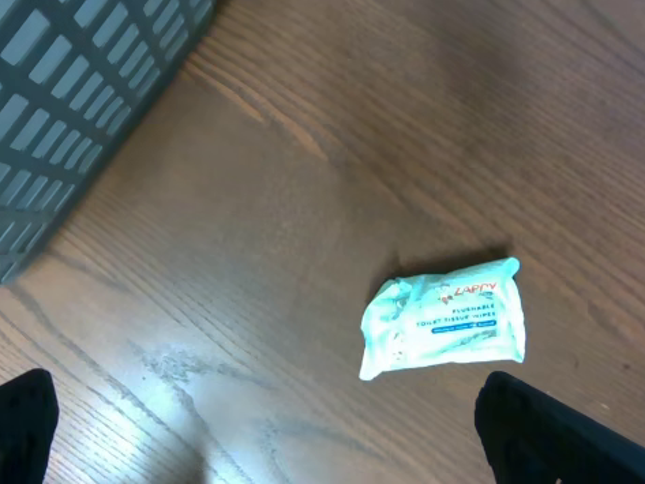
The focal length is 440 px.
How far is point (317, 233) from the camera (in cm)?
36.9
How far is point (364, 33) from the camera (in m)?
0.376
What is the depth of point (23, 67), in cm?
20.3
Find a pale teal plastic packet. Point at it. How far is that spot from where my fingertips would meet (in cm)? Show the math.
Where the fingertips would meet: at (258, 396), depth ≈ 9.5 cm
Pale teal plastic packet: at (441, 318), depth ≈ 33.7 cm
Ahead = object depth − fingertip depth = 33.7 − 9.5 = 24.2 cm
Right of the fingertips ≈ 13.7 cm
Down from the fingertips ≈ 2.7 cm
Straight-line distance = √(ahead² + right² + down²) = √(24.2² + 13.7² + 2.7²) = 27.9 cm
